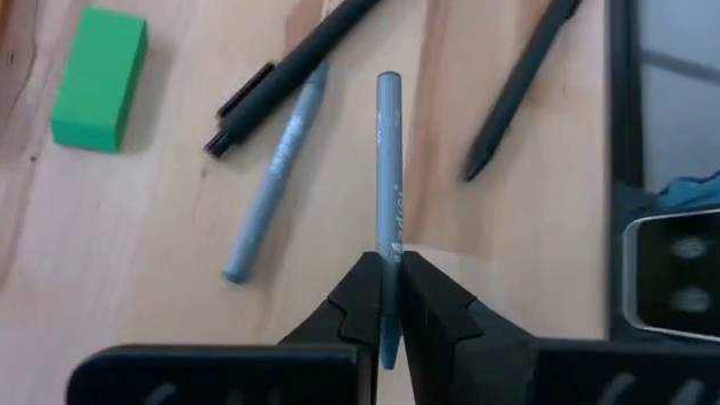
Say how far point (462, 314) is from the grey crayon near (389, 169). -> 0.049 m
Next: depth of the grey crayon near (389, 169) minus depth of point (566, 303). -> -0.043 m
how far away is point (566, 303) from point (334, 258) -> 0.096 m
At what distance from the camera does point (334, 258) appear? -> 0.134 m
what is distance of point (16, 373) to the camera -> 0.108 m
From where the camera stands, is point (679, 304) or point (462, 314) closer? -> point (462, 314)
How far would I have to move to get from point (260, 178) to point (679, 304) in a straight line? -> 0.154 m
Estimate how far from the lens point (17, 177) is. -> 0.119 m
